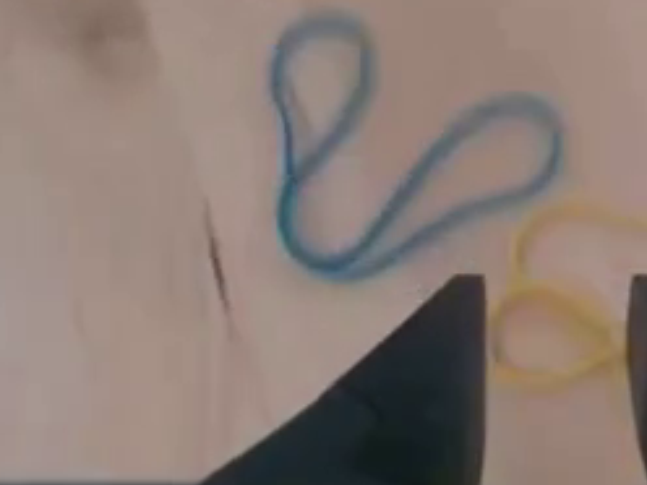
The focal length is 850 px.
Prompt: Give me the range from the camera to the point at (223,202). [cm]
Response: 25.0cm, roughly.

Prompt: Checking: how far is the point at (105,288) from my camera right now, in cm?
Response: It's roughly 25.7cm from the lens.

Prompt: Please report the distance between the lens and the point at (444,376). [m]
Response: About 0.076m.

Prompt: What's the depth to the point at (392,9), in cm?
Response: It's about 24.5cm away.

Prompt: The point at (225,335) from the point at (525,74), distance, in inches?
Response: ~4.2in

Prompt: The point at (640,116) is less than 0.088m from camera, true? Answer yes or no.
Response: no

